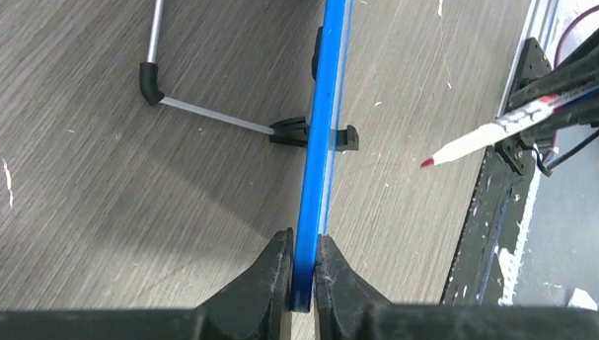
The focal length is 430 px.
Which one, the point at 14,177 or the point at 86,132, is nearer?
the point at 14,177

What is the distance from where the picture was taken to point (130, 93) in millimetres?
267

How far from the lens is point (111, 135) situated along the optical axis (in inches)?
10.14

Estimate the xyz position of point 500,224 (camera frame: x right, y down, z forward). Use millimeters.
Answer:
(248, 68, 516)

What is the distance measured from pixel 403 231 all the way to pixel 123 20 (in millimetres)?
295

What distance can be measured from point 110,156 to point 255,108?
0.361 feet

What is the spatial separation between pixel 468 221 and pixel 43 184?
0.415m

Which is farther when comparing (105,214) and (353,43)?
(353,43)

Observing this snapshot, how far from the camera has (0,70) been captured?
0.746 ft

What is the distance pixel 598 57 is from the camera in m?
0.192

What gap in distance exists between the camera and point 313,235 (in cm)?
12.6

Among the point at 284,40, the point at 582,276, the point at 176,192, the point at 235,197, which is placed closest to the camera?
the point at 176,192

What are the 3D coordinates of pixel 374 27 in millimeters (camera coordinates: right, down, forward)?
(72, -136, 412)

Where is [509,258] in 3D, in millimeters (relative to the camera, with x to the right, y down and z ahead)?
(263, 111, 522)

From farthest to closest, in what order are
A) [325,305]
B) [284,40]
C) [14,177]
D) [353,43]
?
[353,43] > [284,40] > [14,177] > [325,305]

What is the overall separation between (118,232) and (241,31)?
0.168 meters

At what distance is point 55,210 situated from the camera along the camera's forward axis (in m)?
0.235

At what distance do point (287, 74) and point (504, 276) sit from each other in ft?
1.224

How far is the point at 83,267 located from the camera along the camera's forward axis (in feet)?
0.789

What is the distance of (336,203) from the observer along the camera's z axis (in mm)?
360

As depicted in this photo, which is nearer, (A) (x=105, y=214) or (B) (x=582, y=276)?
(A) (x=105, y=214)

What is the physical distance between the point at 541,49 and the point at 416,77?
30.1 centimetres

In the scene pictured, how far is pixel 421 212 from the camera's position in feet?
1.408
